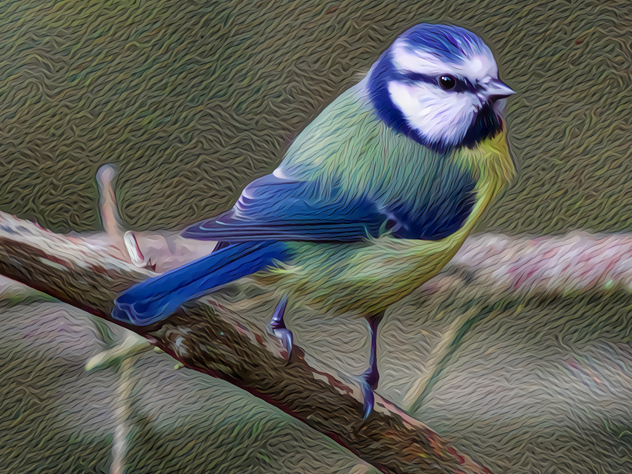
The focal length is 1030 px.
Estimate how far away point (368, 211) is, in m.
0.239
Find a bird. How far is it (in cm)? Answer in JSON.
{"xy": [360, 195], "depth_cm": 23.9}
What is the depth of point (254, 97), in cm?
25.7
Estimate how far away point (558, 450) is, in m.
0.257
